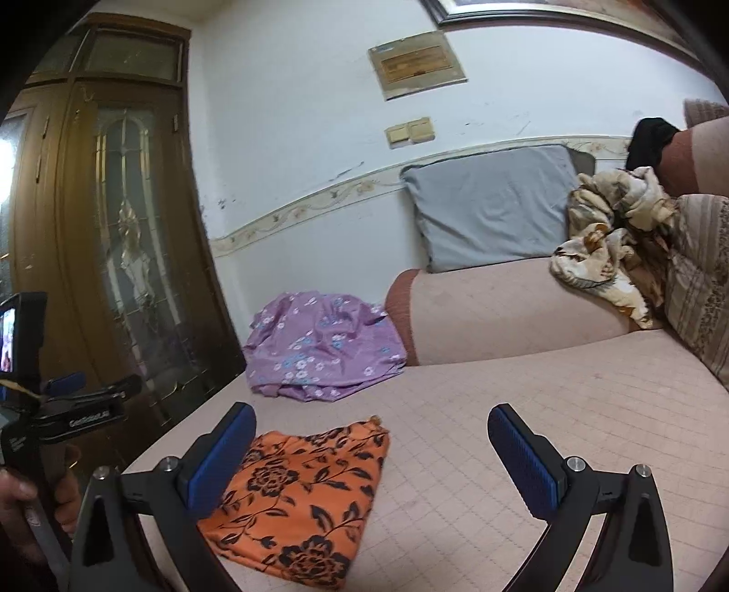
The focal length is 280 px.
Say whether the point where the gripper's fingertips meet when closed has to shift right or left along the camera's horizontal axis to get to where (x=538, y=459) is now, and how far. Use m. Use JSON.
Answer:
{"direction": "right", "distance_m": 0.053}

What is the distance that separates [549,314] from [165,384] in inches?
54.38

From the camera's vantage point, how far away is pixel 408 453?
1.374 ft

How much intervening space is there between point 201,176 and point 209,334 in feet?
2.729

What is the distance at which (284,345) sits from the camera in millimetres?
852

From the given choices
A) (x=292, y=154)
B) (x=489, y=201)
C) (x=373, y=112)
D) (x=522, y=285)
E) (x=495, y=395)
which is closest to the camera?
(x=495, y=395)

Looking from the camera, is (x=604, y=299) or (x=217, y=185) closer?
(x=604, y=299)

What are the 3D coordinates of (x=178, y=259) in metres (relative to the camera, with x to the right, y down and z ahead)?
(-0.876, -0.280, 1.050)

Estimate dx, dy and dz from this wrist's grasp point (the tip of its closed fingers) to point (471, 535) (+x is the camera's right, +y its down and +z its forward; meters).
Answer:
(0.119, 0.214, 0.109)

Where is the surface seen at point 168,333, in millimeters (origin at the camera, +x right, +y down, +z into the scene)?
(-863, 55, 984)

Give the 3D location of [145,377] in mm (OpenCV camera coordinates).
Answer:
(-899, 230, 846)

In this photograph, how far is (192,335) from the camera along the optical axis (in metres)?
1.095

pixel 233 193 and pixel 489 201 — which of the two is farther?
pixel 233 193

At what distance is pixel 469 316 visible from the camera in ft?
2.260

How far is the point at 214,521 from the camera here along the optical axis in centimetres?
27.1

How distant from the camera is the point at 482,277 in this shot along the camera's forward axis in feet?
2.388

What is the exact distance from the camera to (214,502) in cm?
6.8

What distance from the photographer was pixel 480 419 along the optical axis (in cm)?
45.1

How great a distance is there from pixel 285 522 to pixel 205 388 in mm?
1085

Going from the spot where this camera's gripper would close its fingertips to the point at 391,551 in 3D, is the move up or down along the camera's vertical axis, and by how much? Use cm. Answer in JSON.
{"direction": "down", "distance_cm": 23.5}

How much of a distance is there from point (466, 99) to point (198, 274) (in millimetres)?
1375

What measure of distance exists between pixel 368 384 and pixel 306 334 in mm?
276

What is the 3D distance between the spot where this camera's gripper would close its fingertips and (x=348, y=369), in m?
0.585

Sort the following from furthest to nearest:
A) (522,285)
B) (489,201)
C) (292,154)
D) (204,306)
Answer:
(204,306) → (292,154) → (489,201) → (522,285)

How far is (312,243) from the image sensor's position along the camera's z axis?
111.3 cm

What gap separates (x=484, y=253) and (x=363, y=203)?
48.8cm

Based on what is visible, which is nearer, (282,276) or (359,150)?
(359,150)
